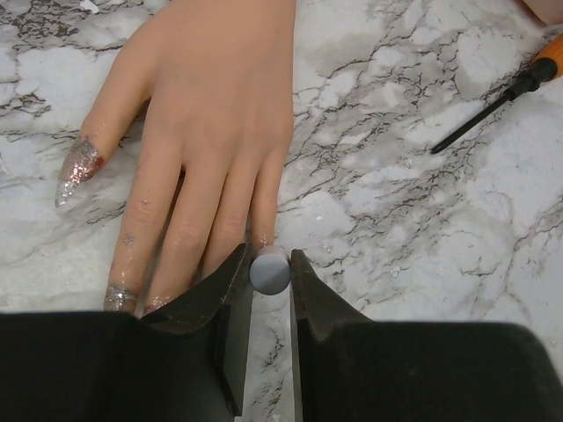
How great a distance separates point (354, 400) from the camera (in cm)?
3.0

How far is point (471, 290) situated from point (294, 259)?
0.495 feet

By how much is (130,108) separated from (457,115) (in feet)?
0.681

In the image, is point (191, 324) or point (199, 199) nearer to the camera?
point (191, 324)

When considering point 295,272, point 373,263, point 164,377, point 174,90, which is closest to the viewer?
point 164,377

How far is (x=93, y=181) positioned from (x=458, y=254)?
0.698 feet

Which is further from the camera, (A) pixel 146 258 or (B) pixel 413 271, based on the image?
(B) pixel 413 271

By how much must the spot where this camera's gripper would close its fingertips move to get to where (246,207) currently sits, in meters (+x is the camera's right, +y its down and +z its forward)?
(-0.011, -0.023, 0.014)

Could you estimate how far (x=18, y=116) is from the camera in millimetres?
153

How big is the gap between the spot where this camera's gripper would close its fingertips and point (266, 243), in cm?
2.1

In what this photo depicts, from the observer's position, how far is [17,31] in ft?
0.519

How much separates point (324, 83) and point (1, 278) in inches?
7.40

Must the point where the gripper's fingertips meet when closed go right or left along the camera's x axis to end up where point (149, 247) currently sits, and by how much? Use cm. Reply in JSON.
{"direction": "left", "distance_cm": 5.0}

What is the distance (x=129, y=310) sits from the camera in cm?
14.3

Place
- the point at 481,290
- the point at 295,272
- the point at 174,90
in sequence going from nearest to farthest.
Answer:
the point at 295,272, the point at 174,90, the point at 481,290

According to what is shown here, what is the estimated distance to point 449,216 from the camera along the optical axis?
0.221 metres

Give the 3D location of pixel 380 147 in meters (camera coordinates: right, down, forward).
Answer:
(0.060, -0.042, 0.212)

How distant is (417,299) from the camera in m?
0.204

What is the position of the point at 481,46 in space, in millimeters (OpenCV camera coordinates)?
(148, -126, 254)

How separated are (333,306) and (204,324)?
0.106ft

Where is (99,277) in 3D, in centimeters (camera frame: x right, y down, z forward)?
(-8.3, 2.8, 15.4)

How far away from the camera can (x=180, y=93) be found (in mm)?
143

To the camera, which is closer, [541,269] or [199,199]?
[199,199]

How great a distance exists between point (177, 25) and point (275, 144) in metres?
0.067

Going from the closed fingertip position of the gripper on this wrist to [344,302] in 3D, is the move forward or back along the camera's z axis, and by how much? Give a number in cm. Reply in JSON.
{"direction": "back", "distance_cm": 6.3}

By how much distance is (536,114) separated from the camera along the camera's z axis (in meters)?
0.262

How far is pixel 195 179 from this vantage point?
14.7 cm
